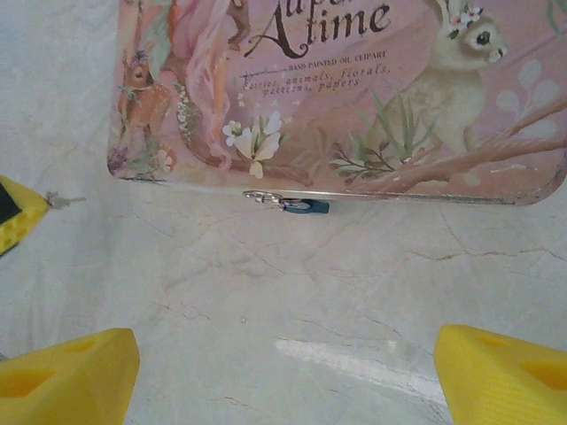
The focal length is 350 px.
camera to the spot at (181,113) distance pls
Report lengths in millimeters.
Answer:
~200 mm
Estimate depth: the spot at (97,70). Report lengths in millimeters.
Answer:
~391 mm
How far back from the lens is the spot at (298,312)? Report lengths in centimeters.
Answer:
~25.5 cm
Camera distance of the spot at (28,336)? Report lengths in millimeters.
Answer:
~468 mm
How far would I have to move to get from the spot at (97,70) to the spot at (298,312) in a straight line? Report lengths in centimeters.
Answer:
~35.0 cm
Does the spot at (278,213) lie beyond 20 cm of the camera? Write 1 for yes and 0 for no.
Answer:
1
